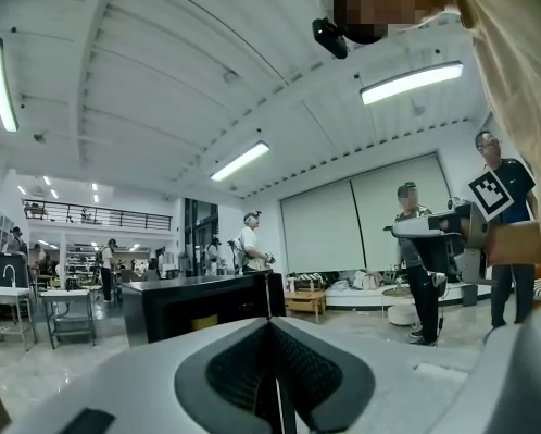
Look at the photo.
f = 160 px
**Okay, the spot at pixel x=282, y=95 versus the spot at pixel x=389, y=162: which one's closer to the camera?**
the spot at pixel x=282, y=95

**i need the depth for the spot at pixel x=306, y=128**
Maybe 2.33 m.

**Q: distance between the spot at pixel x=235, y=104 and the spot at pixel x=178, y=119?**
That's roughly 0.75 m.

**Taking depth into account, what's the distance between the spot at pixel x=374, y=232 and the spot at pixel x=311, y=135?**
I get 2.09 m.

**camera to the spot at pixel x=235, y=104 distance pls**
I'd say 1.81 m.

**the camera and the spot at pixel x=311, y=135 less than 4 m apart? True or false?**
True.

